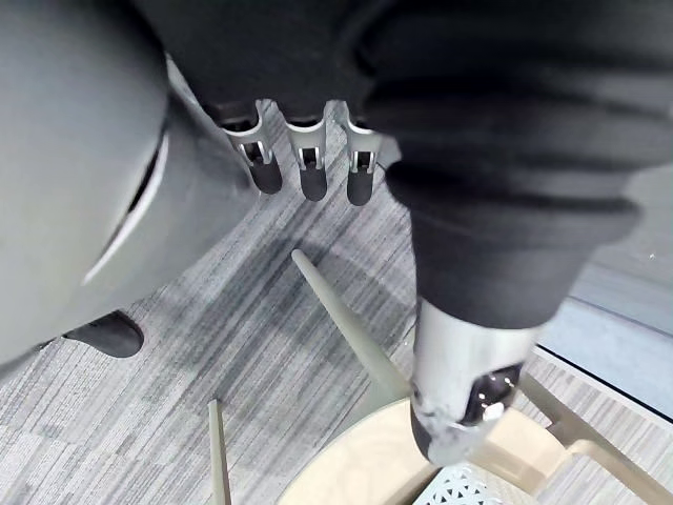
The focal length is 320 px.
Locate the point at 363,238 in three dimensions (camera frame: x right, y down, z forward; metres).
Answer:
(0.042, -0.050, 0.653)

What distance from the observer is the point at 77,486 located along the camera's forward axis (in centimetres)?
60.2

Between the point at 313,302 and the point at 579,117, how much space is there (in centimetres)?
63.3

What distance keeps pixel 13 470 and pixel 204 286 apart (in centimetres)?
47.8

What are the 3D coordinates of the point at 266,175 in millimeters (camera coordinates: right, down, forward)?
(-38, -43, 157)

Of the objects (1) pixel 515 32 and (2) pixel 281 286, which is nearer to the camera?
(1) pixel 515 32

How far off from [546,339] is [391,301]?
31.1cm

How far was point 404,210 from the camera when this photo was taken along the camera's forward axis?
667 mm

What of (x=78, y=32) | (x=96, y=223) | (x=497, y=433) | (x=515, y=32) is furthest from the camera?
(x=497, y=433)

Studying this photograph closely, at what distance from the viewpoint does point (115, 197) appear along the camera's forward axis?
91mm

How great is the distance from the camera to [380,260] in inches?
26.74

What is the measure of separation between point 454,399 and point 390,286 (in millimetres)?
629

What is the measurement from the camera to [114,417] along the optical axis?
1.934 ft

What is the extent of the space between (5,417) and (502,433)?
77.0cm

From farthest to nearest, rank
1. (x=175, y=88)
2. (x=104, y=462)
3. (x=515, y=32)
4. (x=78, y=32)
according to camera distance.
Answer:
1. (x=104, y=462)
2. (x=175, y=88)
3. (x=78, y=32)
4. (x=515, y=32)

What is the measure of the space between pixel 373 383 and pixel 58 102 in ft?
0.972

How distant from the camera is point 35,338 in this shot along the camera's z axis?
0.318ft

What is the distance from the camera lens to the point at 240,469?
2.328 ft

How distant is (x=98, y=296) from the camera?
113mm

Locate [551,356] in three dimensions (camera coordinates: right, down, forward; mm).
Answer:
(397, 177, 600)

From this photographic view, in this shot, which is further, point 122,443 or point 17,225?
point 122,443

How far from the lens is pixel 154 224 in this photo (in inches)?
4.67

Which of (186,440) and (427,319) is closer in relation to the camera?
(427,319)
